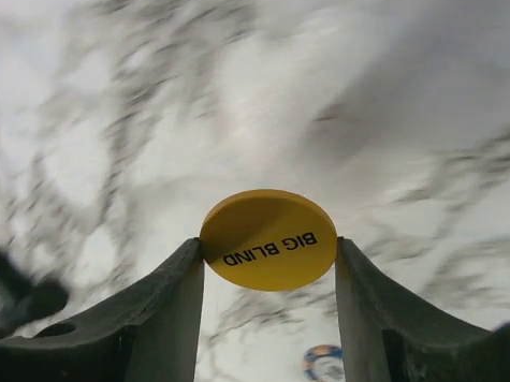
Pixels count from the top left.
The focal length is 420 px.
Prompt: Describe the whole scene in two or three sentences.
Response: Two dark gripper fingers reach in from the bottom and hold a yellow button with "BIG BLIND" printed on it in black. Below is a blurry white surface with grey marble-like veins. A small blue and white round object is partly visible near the bottom, and something dark and out of focus is at the left edge.

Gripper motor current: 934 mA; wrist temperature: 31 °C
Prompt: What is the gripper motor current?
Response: The gripper motor current is 934 mA.

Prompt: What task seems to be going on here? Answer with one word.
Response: Grasping

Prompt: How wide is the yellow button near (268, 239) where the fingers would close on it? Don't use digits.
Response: forty-seven millimetres

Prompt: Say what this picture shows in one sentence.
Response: A gripper's two dark fingers hold a yellow button marked "BIG BLIND" above a marble-patterned surface.

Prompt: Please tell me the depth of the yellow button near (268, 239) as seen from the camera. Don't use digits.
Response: one hundred forty-four millimetres

